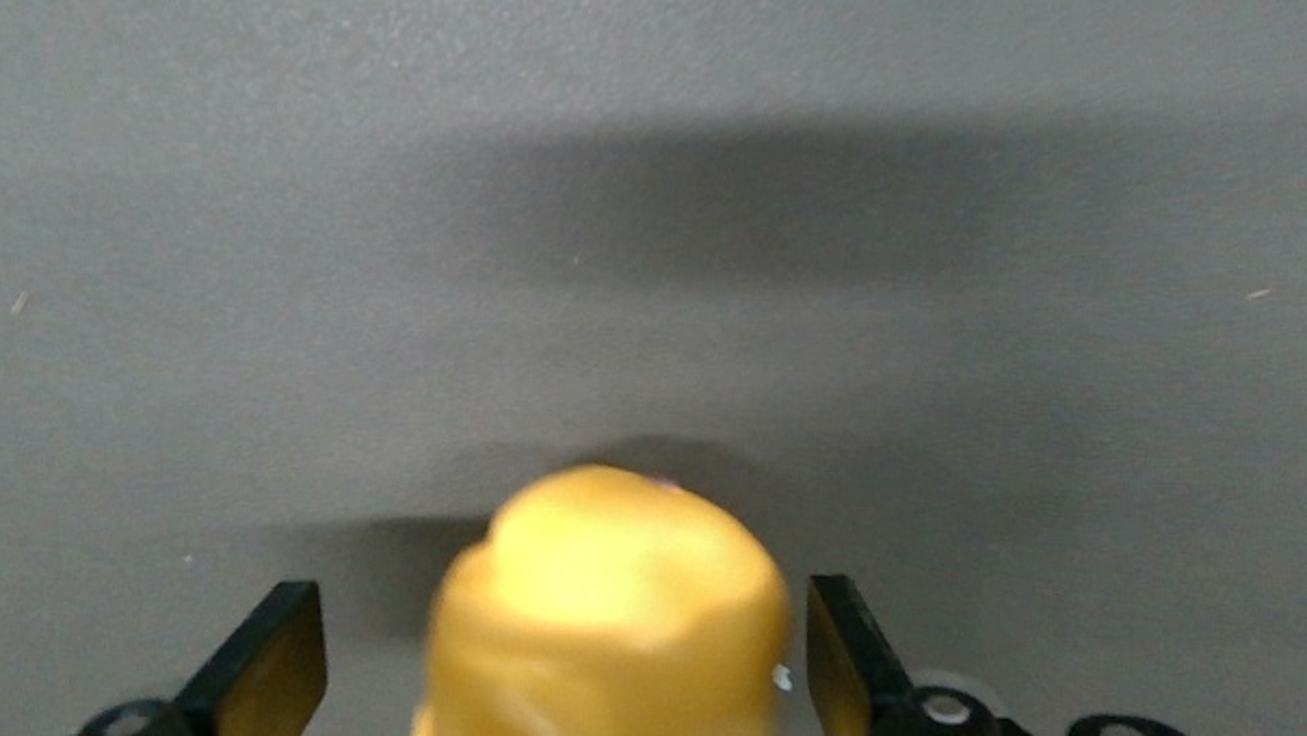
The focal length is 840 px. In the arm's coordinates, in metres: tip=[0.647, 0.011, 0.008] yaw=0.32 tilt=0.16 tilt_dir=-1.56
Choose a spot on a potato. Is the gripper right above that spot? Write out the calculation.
Potato: at (604, 656)
Spot straight below the gripper: (568, 633)
Gap right in the image ≈ 0.009 m
Gap up in the image ≈ 0.016 m (measured in the arm's xy plane; from this camera angle, the point appears below the landing spot)
Image right, in the arm's axes = (cos(yaw), sin(yaw)) = (cos(0.32), sin(0.32)) = (0.949, 0.315)
Image up, in the arm's axes = (-sin(yaw), cos(yaw)) = (-0.315, 0.949)
Move = gap right × image right + gap up × image up = 0.009 × (0.949, 0.315) + 0.016 × (-0.315, 0.949) = (0.004, 0.018) m
New position = tip + move = (0.647, 0.011) + (0.004, 0.018) = (0.651, 0.029) m
Length of the move = √(0.004² + 0.018²) = 0.018 m
Lined up (within 0.02 m)? 0.018 < 0.02, so yes
